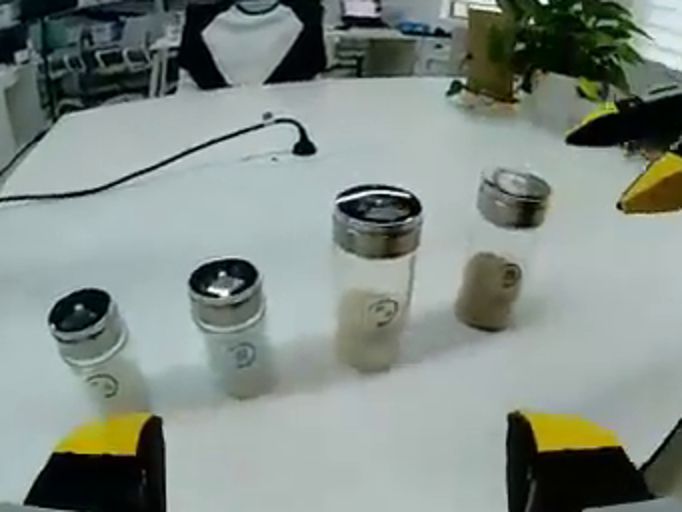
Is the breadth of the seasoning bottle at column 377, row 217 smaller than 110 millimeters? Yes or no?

yes

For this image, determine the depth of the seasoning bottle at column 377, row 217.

240 millimeters

